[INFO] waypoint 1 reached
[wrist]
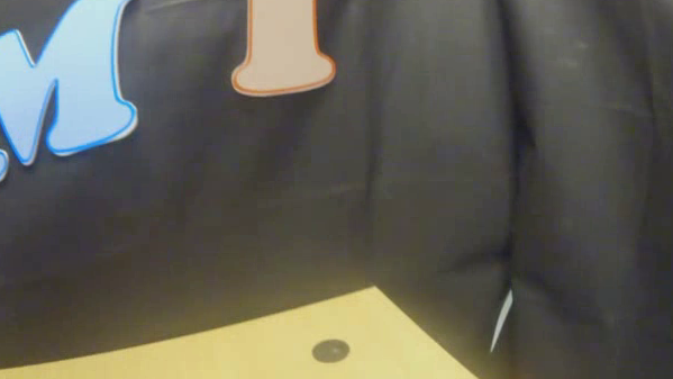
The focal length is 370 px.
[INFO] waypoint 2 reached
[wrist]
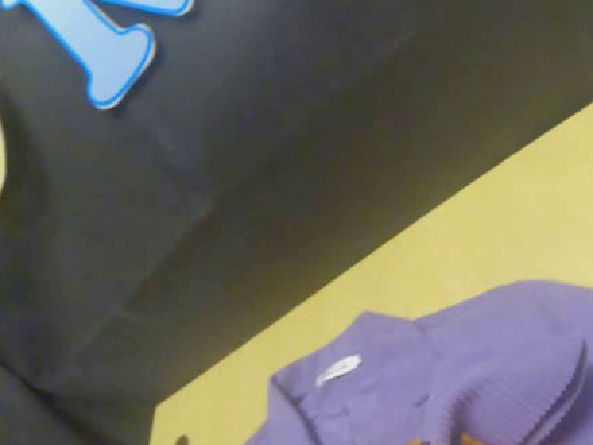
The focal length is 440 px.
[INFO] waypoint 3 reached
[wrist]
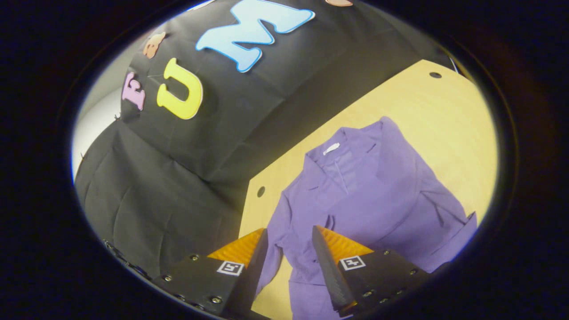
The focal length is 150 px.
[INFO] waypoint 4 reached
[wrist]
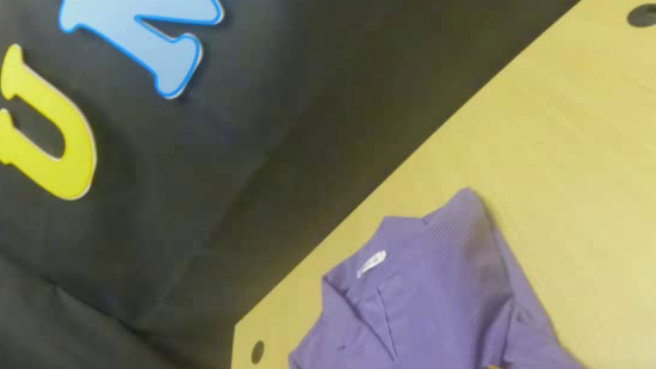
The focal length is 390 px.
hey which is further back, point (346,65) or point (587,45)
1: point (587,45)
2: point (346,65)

2

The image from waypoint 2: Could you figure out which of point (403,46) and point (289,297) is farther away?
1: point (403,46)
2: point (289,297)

2

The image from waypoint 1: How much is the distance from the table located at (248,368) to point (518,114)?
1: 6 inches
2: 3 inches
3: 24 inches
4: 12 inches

3

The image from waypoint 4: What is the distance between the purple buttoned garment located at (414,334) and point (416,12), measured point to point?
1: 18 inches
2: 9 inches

1

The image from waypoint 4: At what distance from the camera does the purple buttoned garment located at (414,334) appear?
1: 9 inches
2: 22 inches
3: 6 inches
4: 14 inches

4

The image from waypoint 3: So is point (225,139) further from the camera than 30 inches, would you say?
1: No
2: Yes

1

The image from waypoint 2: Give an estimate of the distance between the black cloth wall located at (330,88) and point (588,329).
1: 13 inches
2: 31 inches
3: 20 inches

1

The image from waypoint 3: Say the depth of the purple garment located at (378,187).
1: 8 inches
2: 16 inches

1

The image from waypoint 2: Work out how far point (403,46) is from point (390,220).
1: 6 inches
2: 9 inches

2

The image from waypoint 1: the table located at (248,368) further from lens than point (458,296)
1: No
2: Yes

1

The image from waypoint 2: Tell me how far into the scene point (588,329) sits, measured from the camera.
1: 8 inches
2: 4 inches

1

